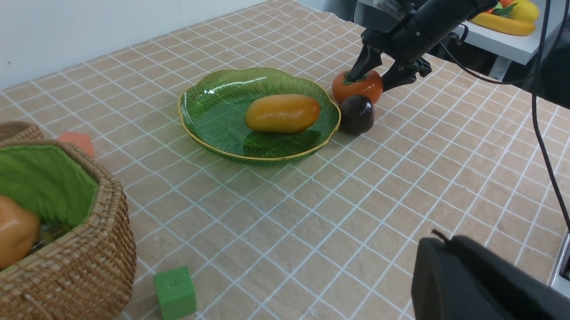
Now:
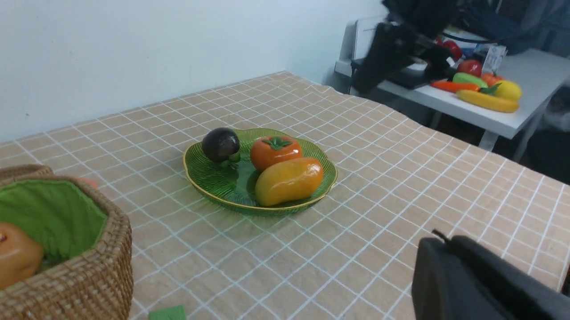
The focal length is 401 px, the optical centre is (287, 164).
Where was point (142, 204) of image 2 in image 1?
[139, 157]
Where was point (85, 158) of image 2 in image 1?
[75, 108]
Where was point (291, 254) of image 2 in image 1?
[294, 203]
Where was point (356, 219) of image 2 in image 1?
[360, 163]
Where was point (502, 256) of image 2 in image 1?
[511, 196]
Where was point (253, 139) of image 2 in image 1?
[251, 80]
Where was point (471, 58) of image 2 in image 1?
out of view
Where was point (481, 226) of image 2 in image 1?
[490, 164]
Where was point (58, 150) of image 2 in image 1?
[46, 100]
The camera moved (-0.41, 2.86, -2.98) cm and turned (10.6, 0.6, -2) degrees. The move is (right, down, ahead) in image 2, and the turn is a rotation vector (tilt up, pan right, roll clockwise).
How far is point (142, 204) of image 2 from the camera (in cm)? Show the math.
Same point in image 1: (139, 157)
Lens distortion: small
Corrected for the turn = (139, 157) rotated by (-10.6, -0.6, 2) degrees = (131, 227)
Shift in y = 227 - 204 = 23 px
Pixels from centre = 227 - 164 = 63 px
Depth = (focal length * move down - pixels from centre * move ahead) / shift = (401 * 2.86 - 63 * (-2.98)) / 23 = (1146.86 - (-187.74)) / 23 = 1334.6 / 23 = 58.0 cm
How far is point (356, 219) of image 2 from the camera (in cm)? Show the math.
Same point in image 1: (360, 163)
Lens distortion: small
Corrected for the turn = (360, 163) rotated by (-10.6, -0.6, 2) degrees = (356, 240)
Shift in y = 240 - 219 = 21 px
Pixels from centre = 240 - 164 = 76 px
Depth = (focal length * move down - pixels from centre * move ahead) / shift = (401 * 2.86 - 76 * (-2.98)) / 21 = (1146.86 - (-226.48)) / 21 = 1373.34 / 21 = 65.4 cm
